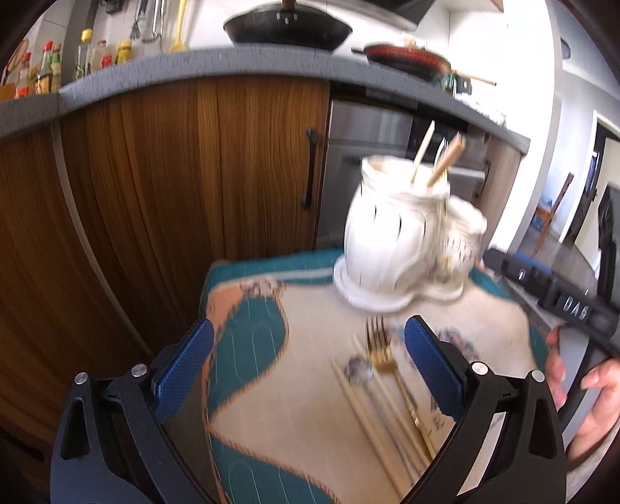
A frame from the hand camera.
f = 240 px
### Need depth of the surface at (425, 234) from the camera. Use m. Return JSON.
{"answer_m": 0.186}

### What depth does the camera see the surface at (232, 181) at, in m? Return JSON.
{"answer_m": 0.371}

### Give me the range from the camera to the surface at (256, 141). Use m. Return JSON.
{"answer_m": 0.346}

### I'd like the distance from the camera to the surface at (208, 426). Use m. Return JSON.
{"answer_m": 0.147}

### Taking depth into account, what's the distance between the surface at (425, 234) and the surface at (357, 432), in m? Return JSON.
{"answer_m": 0.177}

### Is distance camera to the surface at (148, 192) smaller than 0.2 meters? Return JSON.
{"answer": false}

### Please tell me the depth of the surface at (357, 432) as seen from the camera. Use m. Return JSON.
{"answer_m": 0.152}

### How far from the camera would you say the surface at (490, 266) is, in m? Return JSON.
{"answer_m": 0.138}

